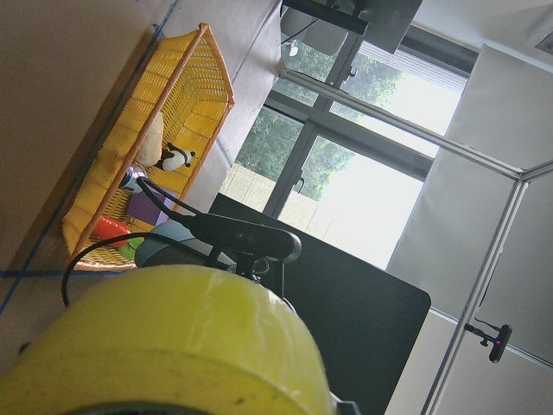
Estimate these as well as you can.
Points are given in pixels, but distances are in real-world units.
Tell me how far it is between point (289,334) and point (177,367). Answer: Estimated: 61 millimeters.
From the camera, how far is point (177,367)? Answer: Estimated at 140 millimeters.
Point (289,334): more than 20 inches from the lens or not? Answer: No
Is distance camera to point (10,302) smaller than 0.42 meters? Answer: No
